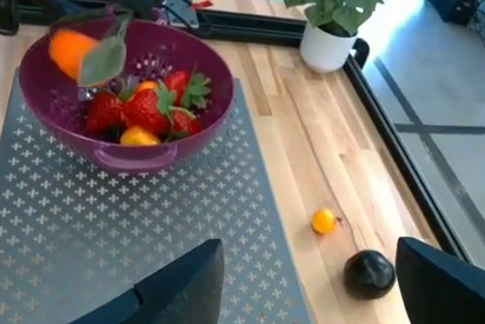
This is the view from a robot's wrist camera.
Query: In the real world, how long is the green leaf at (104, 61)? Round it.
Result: about 4 cm
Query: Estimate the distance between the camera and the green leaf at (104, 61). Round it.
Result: about 29 cm
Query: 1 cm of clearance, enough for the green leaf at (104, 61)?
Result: no
